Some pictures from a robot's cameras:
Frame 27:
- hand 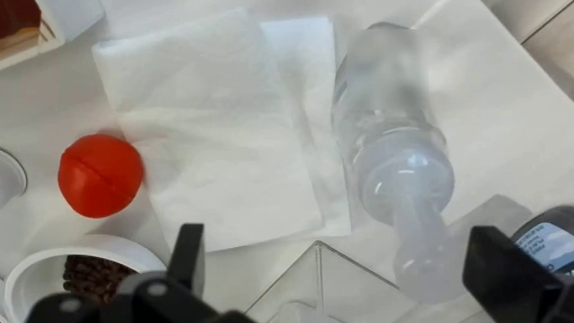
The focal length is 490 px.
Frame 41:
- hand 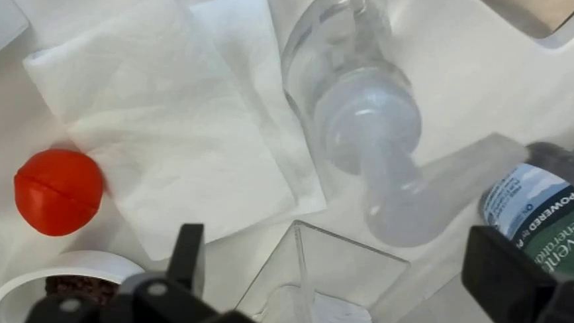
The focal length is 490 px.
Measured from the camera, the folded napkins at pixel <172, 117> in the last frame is 32cm away.
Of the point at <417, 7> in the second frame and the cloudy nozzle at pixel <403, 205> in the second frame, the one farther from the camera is the point at <417, 7> in the second frame.
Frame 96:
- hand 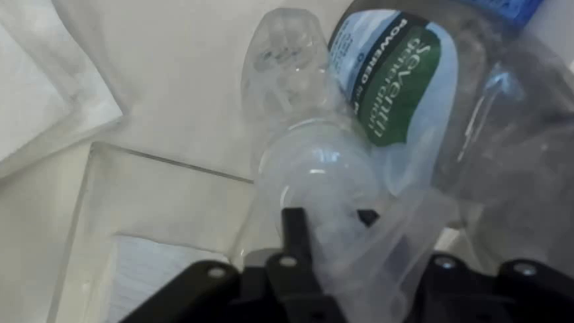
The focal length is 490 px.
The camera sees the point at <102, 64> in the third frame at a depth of 26cm.
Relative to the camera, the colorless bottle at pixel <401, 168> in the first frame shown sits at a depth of 22cm.
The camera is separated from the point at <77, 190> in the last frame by 30cm.
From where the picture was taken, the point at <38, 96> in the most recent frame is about 25cm away.
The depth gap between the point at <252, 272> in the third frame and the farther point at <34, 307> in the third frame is 21cm.
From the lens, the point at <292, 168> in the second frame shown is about 35cm away.
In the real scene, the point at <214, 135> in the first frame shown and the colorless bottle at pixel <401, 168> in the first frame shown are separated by 15cm, point to point.
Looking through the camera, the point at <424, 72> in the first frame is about 33cm away.
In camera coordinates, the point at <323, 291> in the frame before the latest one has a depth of 43cm.
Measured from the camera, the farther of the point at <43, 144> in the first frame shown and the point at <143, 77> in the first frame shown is the point at <43, 144> in the first frame shown.
